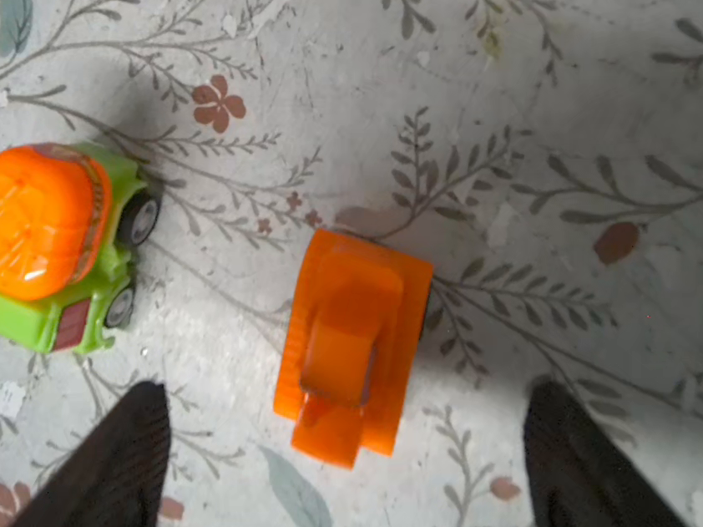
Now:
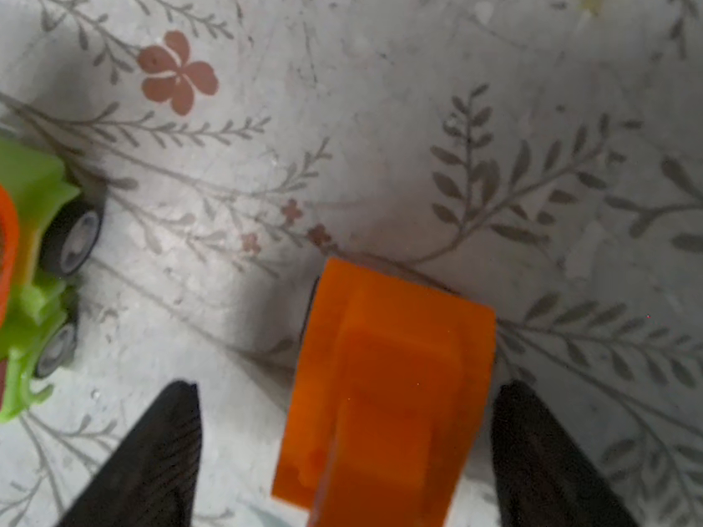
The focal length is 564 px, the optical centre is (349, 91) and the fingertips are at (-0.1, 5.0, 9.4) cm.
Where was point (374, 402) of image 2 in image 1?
[340, 308]
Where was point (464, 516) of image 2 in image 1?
[423, 447]
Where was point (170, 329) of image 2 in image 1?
[204, 295]
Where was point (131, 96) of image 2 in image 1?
[185, 120]
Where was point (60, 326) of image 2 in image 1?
[124, 287]
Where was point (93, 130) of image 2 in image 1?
[157, 145]
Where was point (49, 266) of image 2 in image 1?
[123, 236]
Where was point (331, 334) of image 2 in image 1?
[317, 269]
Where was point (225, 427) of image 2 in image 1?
[240, 376]
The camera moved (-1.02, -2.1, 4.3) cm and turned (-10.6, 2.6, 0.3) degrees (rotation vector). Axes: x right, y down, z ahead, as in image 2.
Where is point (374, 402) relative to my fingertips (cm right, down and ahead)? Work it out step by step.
Same point in image 1: (340, 308)
Lens distortion: small
With the camera's turn undone = (340, 308) rotated by (10.6, -2.6, -0.3) degrees = (316, 195)
Shift in y = 195 - 402 = -207 px
Pixels from centre = 195 - 91 = 104 px
Depth = (focal length · move down - pixels from centre · move ahead) / shift = (564 · (-2.1) - 104 · 4.3) / (-207) = (-1184.4 - 447.2) / (-207) = -1631.6 / (-207) = 7.9 cm
Right of the camera ≈ 0.4 cm
Down from the camera ≈ 4.1 cm
Offset = (right, down, depth) - fingertips = (0.4, 4.1, 7.9) - (-0.1, 5.0, 9.4) = (0.5, -0.9, -1.5) cm
Between the fingers? maybe
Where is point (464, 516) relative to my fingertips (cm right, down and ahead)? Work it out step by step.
Same point in image 1: (423, 447)
Lens distortion: small
With the camera's turn undone = (423, 447) rotated by (10.6, -2.6, -0.3) degrees = (393, 313)
Shift in y = 313 - 516 = -203 px
Pixels from centre = 313 - 91 = 222 px
Depth = (focal length · move down - pixels from centre · move ahead) / shift = (564 · (-2.1) - 222 · 4.3) / (-203) = (-1184.4 - 954.6) / (-203) = -2139 / (-203) = 10.5 cm
Right of the camera ≈ 2.2 cm
Down from the camera ≈ 7.4 cm
Offset = (right, down, depth) - fingertips = (2.2, 7.4, 10.5) - (-0.1, 5.0, 9.4) = (2.3, 2.4, 1.1) cm
Between the fingers? no
